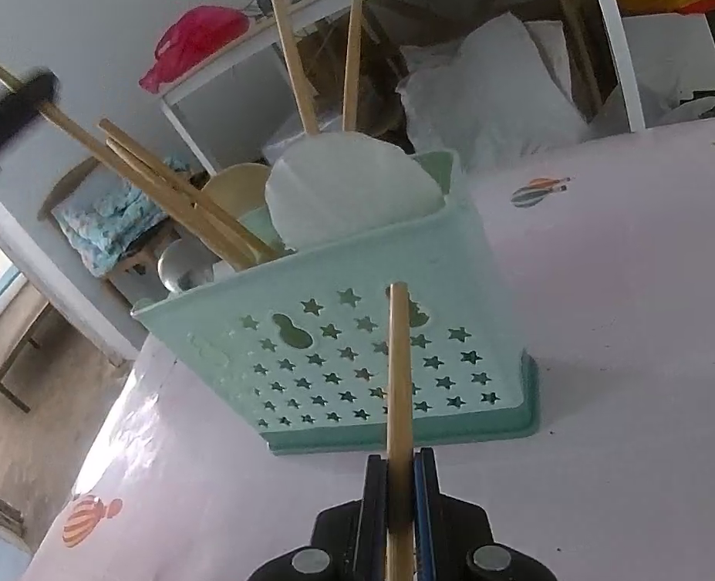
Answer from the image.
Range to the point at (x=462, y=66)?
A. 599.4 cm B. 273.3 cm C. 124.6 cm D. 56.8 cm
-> C
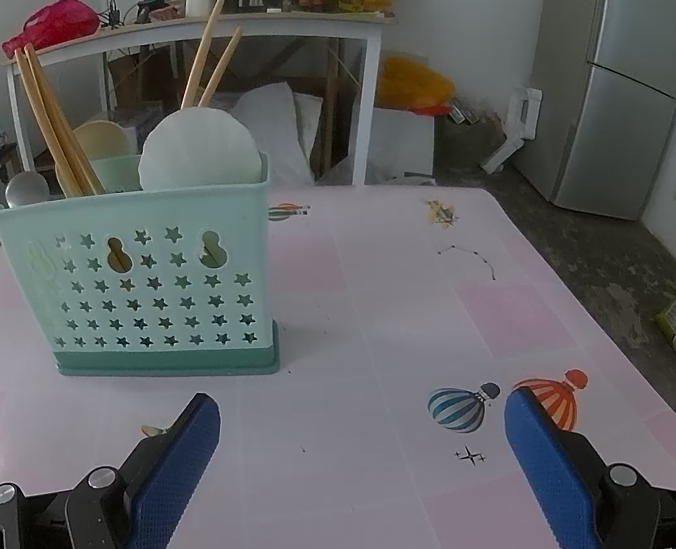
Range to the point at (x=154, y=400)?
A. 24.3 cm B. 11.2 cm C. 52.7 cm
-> A
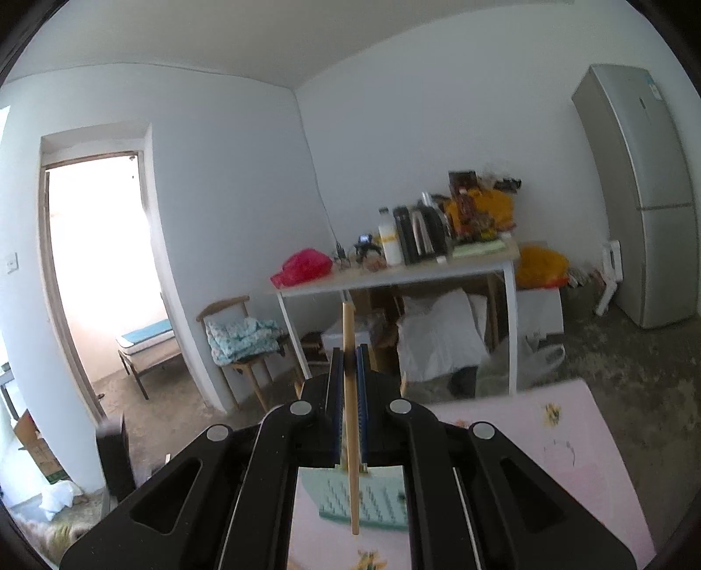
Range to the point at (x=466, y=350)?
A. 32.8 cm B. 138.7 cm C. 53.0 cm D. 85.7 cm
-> B
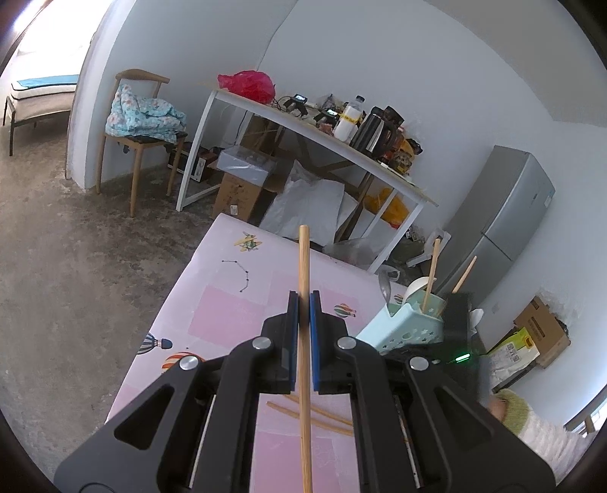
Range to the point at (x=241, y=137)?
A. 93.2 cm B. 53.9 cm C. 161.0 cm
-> C
